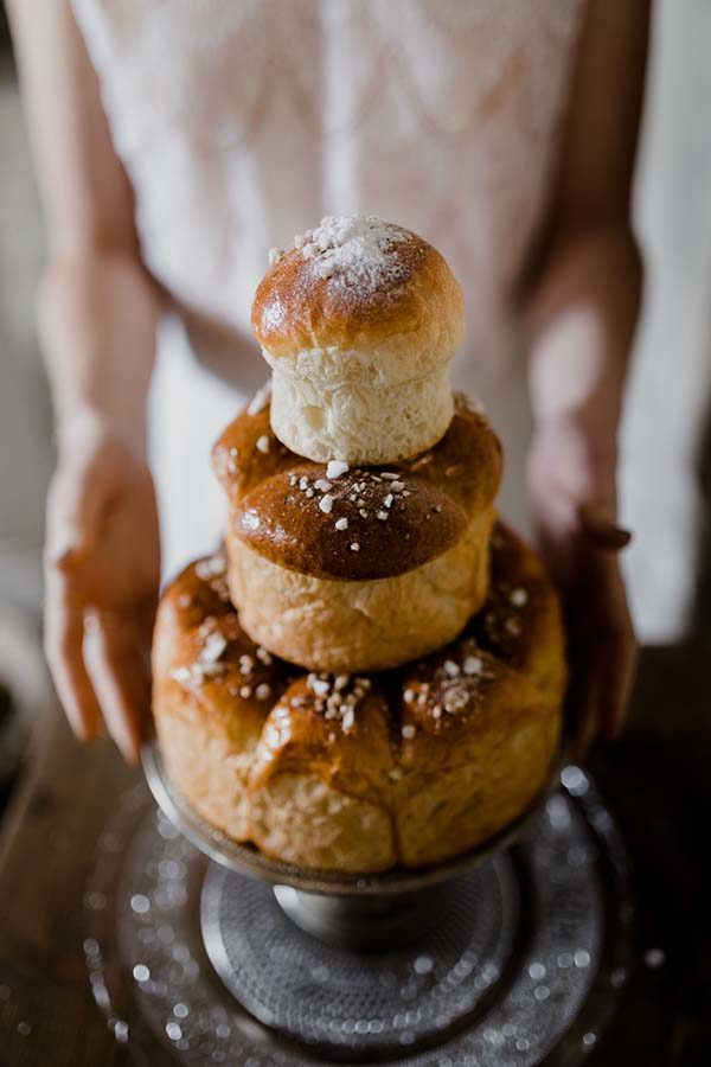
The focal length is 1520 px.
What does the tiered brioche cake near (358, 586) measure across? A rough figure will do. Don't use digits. Seventeen centimetres
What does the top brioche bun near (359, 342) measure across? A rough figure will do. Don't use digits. Eight centimetres
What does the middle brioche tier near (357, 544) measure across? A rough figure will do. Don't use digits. Twelve centimetres
